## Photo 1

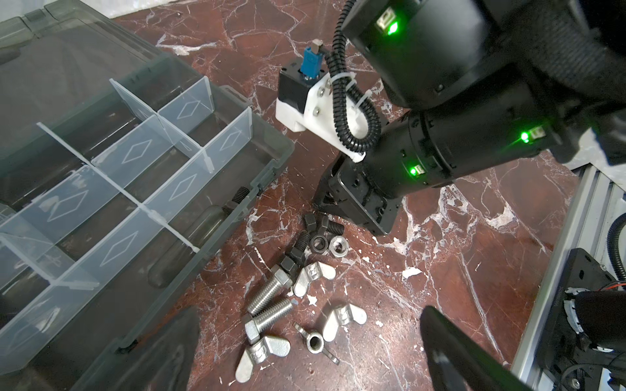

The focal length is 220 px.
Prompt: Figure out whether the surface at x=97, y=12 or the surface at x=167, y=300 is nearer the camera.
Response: the surface at x=167, y=300

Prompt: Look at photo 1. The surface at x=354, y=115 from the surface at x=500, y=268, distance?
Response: 31.5 cm

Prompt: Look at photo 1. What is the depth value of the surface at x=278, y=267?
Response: 23.5 cm

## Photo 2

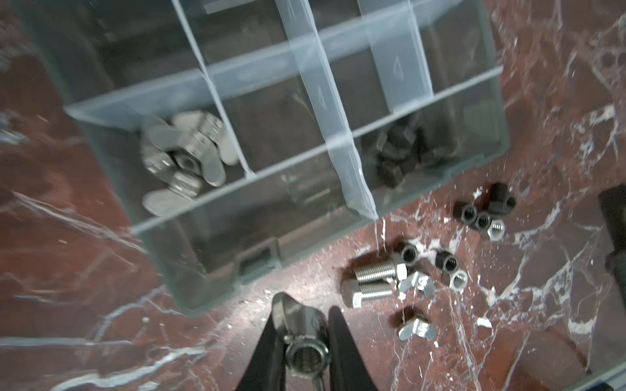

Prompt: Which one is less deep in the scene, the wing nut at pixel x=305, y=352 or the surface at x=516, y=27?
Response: the wing nut at pixel x=305, y=352

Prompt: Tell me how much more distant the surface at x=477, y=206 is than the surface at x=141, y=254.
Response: 7.9 cm

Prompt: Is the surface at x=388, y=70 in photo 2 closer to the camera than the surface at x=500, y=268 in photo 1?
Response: yes

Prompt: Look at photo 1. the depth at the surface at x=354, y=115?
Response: 17.1 cm

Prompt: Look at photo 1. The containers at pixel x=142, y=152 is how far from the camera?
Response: 24.1 cm

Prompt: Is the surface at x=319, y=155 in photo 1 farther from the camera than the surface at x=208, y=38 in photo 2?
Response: yes

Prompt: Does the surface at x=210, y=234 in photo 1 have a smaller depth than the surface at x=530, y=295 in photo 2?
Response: yes

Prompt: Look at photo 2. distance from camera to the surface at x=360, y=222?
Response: 17.3 cm

